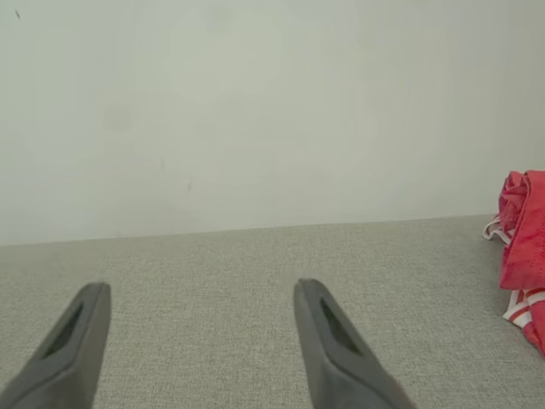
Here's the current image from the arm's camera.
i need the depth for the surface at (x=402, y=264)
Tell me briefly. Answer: The surface at (x=402, y=264) appears at a camera distance of 15.0 inches.
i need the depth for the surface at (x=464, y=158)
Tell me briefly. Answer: The surface at (x=464, y=158) appears at a camera distance of 25.3 inches.
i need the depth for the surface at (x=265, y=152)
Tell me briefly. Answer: The surface at (x=265, y=152) appears at a camera distance of 25.4 inches.
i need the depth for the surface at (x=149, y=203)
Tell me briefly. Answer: The surface at (x=149, y=203) appears at a camera distance of 26.4 inches.
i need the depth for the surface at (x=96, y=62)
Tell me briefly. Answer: The surface at (x=96, y=62) appears at a camera distance of 24.0 inches.
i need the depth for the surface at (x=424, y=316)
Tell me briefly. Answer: The surface at (x=424, y=316) appears at a camera distance of 12.1 inches.
